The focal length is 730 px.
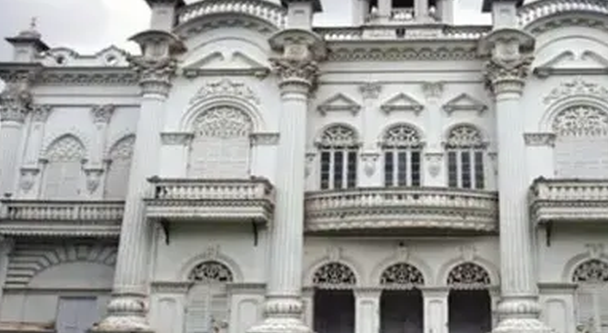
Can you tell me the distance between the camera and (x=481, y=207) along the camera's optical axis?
17.6m

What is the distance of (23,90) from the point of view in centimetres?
2182

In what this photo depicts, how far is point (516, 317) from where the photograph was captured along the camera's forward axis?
16402 millimetres

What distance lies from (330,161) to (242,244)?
311 cm

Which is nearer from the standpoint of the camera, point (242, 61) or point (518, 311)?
point (518, 311)

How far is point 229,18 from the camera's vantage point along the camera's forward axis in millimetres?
20143

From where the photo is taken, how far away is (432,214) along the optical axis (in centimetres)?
1727

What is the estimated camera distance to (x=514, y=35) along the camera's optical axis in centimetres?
1824

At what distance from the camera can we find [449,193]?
17446mm

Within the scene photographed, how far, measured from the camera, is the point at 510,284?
664 inches

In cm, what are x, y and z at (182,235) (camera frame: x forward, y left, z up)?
(1906, 298, -169)

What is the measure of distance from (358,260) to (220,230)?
3570 mm

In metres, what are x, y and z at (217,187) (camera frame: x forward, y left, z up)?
(18.41, 2.07, -0.48)

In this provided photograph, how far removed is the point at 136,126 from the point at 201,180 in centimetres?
394

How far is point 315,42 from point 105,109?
21.6 ft

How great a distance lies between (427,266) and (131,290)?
7152 millimetres

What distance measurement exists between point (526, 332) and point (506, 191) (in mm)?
3430

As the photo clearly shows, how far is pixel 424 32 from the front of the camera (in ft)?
65.6

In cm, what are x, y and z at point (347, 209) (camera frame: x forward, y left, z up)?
(1786, -109, -104)

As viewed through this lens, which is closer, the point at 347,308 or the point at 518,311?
the point at 518,311
